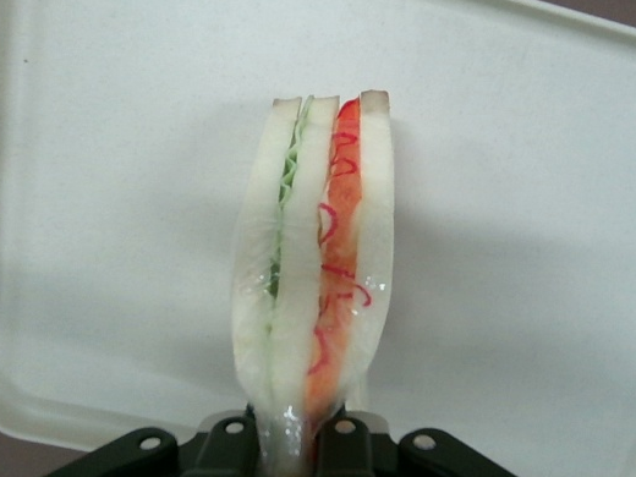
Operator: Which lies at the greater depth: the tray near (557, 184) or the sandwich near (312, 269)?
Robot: the tray
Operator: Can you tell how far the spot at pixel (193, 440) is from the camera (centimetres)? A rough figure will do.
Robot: approximately 12 cm
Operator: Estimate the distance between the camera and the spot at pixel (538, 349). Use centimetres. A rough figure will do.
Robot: approximately 25 cm
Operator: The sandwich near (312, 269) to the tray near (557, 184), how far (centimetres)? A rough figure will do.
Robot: approximately 15 cm
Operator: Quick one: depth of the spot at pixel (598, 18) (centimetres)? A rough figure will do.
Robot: approximately 21 cm
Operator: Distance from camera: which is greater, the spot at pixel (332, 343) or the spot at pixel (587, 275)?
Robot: the spot at pixel (587, 275)
